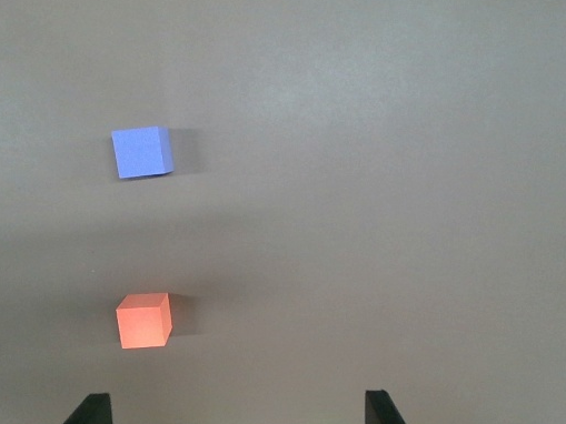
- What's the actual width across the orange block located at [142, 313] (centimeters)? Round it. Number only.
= 7
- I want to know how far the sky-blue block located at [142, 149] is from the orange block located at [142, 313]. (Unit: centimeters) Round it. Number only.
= 22
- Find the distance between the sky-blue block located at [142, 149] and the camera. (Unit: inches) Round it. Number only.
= 21
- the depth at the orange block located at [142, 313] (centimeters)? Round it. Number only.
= 60
